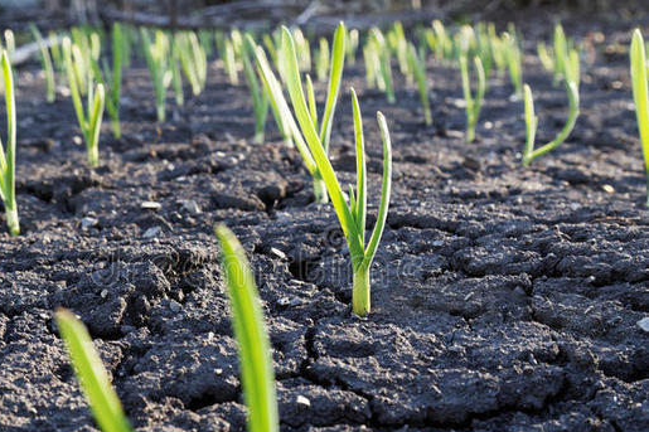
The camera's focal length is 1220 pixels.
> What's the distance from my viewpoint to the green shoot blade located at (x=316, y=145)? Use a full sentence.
The distance from the camera to the green shoot blade located at (x=316, y=145) is 62.7 cm.
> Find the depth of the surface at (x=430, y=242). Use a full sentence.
The distance from the camera to the surface at (x=430, y=242) is 74.1 cm.
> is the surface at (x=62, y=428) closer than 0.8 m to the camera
yes
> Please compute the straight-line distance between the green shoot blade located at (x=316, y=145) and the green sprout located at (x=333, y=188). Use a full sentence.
Taking depth into account, the green shoot blade located at (x=316, y=145) and the green sprout located at (x=333, y=188) are 2.7 cm apart.
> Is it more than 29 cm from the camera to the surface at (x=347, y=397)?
yes
